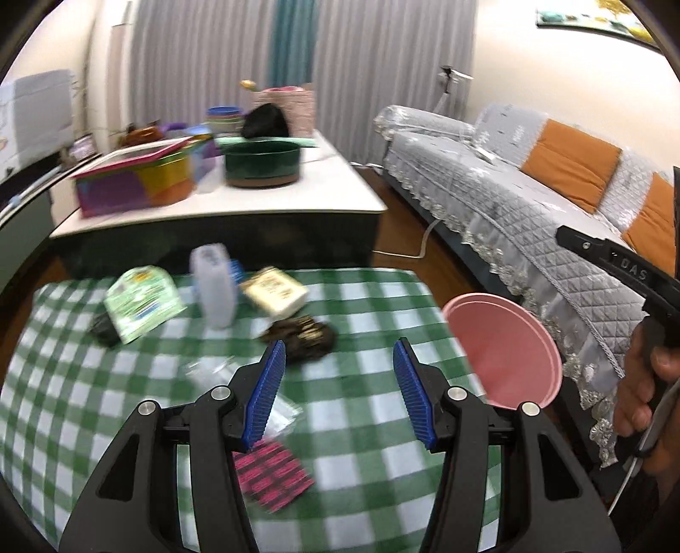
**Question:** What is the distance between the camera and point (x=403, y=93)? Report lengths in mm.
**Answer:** About 1791 millimetres

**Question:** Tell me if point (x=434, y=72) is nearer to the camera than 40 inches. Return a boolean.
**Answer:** False

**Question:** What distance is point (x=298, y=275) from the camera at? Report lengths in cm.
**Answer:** About 37.6 centimetres

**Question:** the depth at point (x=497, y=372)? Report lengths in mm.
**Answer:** About 472 millimetres

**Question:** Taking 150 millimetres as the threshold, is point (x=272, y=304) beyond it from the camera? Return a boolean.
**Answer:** True

